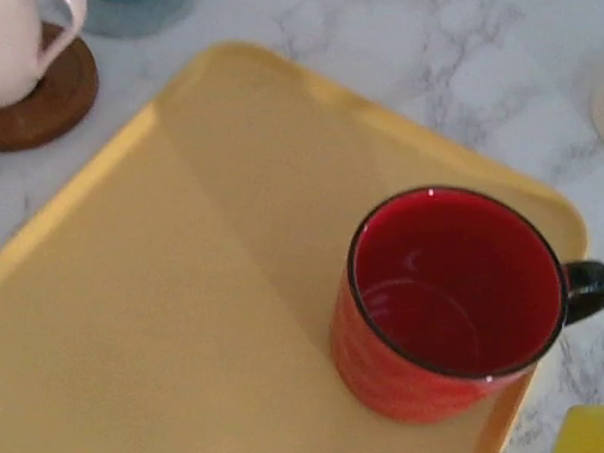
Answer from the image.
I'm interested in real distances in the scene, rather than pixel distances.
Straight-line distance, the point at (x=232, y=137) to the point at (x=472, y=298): 174 millimeters.
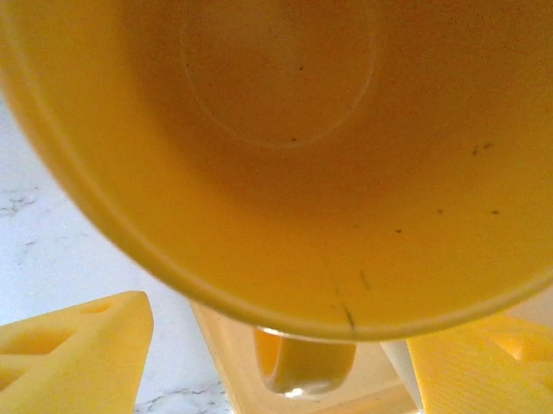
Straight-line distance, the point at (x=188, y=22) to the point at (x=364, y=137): 66 millimeters.
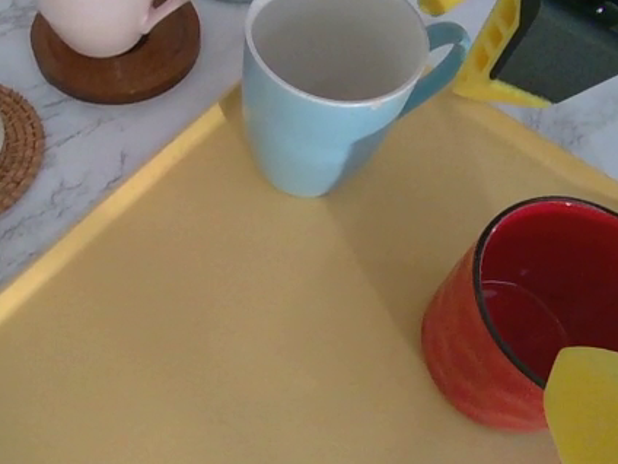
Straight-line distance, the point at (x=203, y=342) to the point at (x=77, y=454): 76 millimeters.
